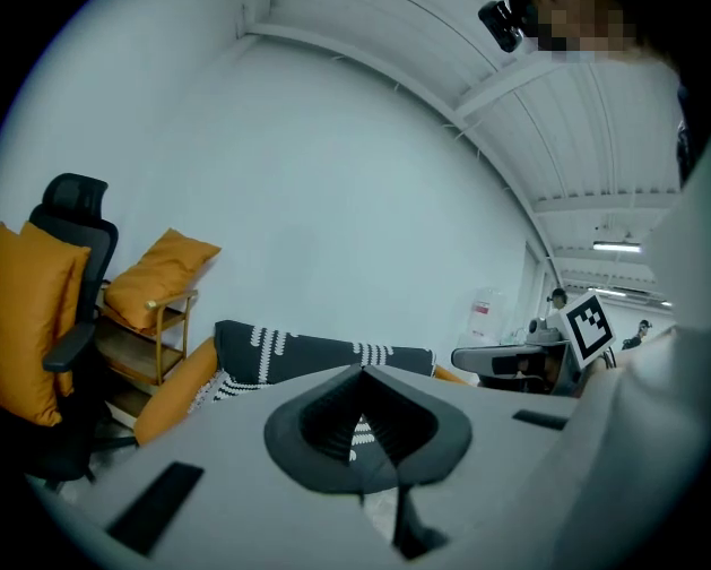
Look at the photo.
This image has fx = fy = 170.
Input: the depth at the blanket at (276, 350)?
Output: Maybe 31.6 inches.
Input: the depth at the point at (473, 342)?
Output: Maybe 52.4 inches.
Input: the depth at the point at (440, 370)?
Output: Maybe 46.8 inches.
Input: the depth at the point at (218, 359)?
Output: Maybe 25.7 inches.
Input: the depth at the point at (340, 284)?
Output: Maybe 38.0 inches.
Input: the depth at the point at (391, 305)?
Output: Maybe 43.6 inches.
